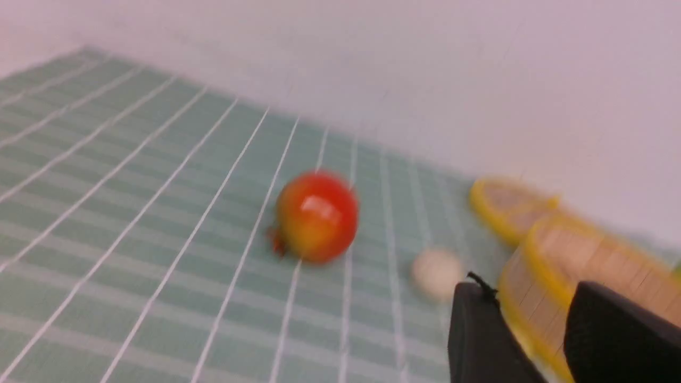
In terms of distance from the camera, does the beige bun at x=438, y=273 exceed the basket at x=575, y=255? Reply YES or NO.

NO

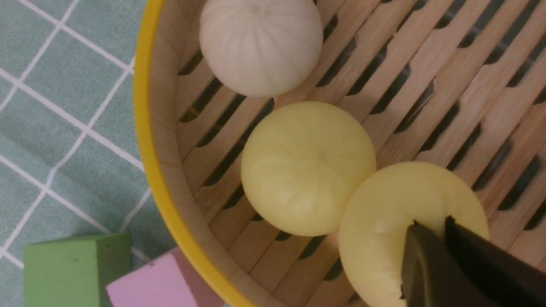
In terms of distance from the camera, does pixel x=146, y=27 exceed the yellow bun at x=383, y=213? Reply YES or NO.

YES

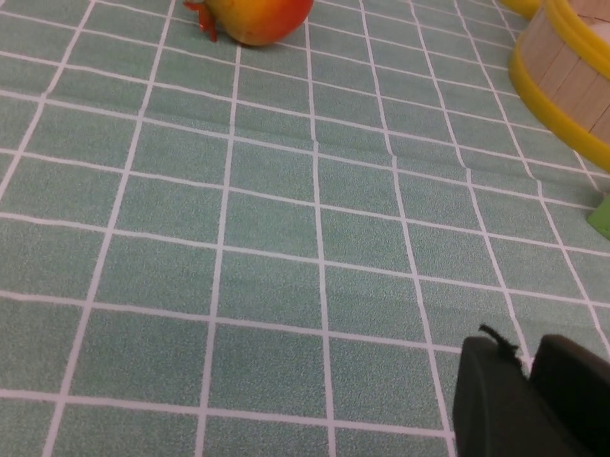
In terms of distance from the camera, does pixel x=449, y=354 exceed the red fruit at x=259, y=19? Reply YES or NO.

NO

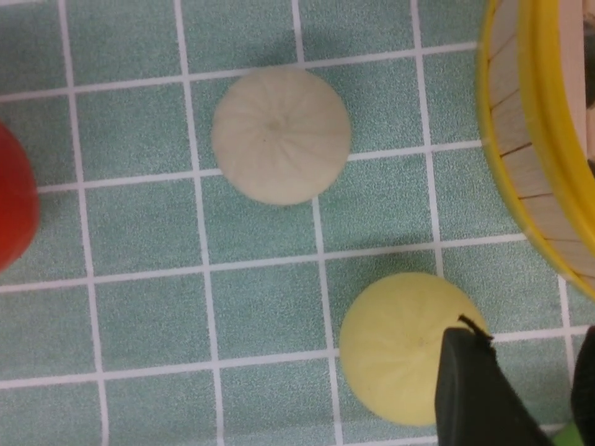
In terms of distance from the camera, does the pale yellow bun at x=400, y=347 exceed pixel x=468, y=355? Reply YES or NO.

YES

